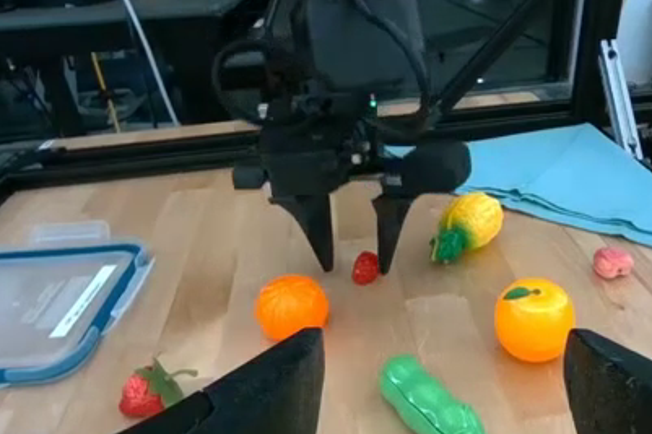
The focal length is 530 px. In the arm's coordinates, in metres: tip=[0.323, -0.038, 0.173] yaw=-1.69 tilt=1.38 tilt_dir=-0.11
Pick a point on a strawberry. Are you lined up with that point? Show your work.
Strawberry: at (153, 392)
Going straight down, the gripper lands: below the picture
Gap right in the picture ≈ -0.168 m
Gap up in the picture ≈ 0.147 m
Picture right, in the arm's axes = (cos(yaw), sin(yaw)) = (cos(-1.69), sin(-1.69)) = (-0.119, -0.993)
Picture up, in the arm's axes = (-sin(yaw), cos(yaw)) = (0.993, -0.119)
Move = gap right * picture right + gap up * picture up = -0.168 * (-0.119, -0.993) + 0.147 * (0.993, -0.119) = (0.166, 0.149) m
Goal = tip + move = (0.323, -0.038) + (0.166, 0.149) = (0.489, 0.111) m
Distance to move = sqrt(0.166^2 + 0.149^2) = 0.223 m
Lined up (within 0.02 m)? 0.223 >= 0.02, so no
